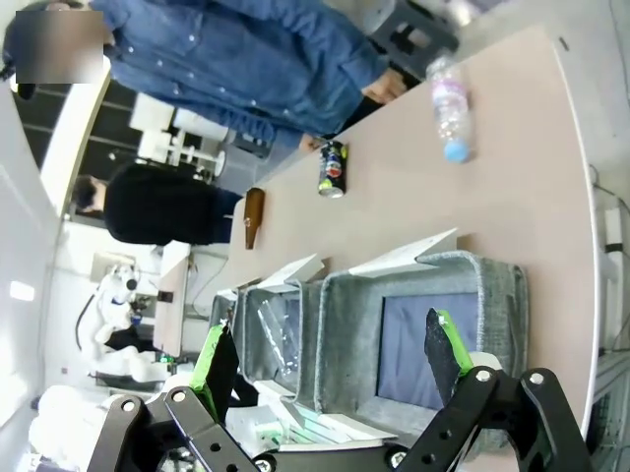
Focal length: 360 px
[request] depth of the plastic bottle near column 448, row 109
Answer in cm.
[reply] Approximately 46.2 cm.
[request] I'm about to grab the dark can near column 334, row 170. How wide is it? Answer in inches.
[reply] Approximately 2.2 in.
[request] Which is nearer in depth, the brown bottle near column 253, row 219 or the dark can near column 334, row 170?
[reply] The dark can.
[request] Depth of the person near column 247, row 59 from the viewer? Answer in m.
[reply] Approximately 0.645 m.
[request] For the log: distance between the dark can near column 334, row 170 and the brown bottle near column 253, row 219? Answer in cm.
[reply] Approximately 44.0 cm.
